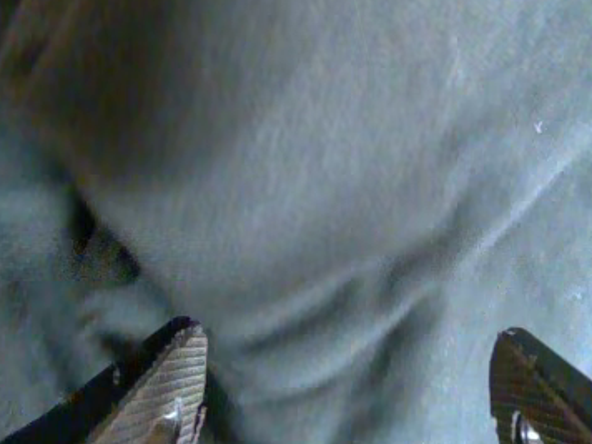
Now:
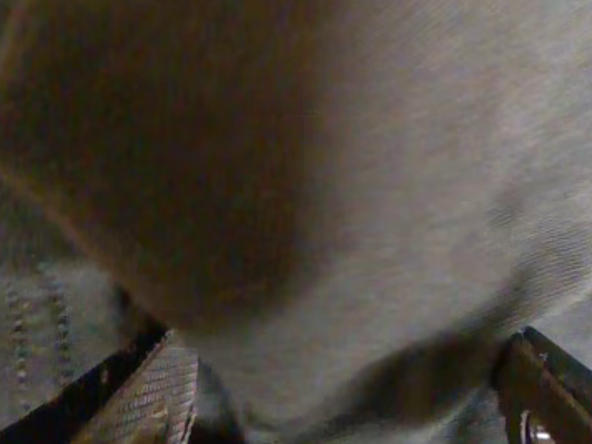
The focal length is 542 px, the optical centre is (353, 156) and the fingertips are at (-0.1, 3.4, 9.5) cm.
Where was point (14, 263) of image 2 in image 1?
out of view
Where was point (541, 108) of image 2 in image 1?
[483, 59]
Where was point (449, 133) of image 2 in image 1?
[410, 79]
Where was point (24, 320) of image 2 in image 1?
out of view
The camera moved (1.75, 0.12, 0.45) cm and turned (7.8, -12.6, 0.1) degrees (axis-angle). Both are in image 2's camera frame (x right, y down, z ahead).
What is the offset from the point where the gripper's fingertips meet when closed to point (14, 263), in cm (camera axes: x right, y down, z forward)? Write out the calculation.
In image 1: out of view, so can't triangulate
Estimated depth ≈ 10.3 cm
Right of the camera = (x - centre x) × depth / focal length = (14 - 353) × 10.3 / 542 = -6.4 cm
Down from the camera = (y - centre y) × depth / focal length = (263 - 156) × 10.3 / 542 = 2.0 cm
From the fingertips = (right, down, depth) - fingertips = (-6.4, 2.0, 10.3) - (-0.1, 3.4, 9.5) = (-6.3, -1.4, 0.8) cm
Between the fingers? no
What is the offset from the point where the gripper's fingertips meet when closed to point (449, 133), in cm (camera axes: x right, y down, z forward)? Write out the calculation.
In image 1: (410, 79)
Lens distortion: small
With the camera's turn undone = (410, 79) rotated by (-7.8, 12.6, -0.1) degrees = (534, 151)
Parallax in x = 534 - 449 = 85 px
Pixels from centre = 534 - 353 = 181 px
Depth = (focal length × move right - pixels from centre × move ahead) / parallax = (542 × 1.75 - 181 × 0.45) / 85 = (948.5 - 81.45) / 85 = 867.05 / 85 = 10.2 cm
Right of the camera = (x - centre x) × depth / focal length = (449 - 353) × 10.2 / 542 = 1.8 cm
Down from the camera = (y - centre y) × depth / focal length = (133 - 156) × 10.2 / 542 = -0.4 cm
From the fingertips = (right, down, depth) - fingertips = (1.8, -0.4, 10.2) - (-0.1, 3.4, 9.5) = (1.9, -3.8, 0.7) cm
Between the fingers? no
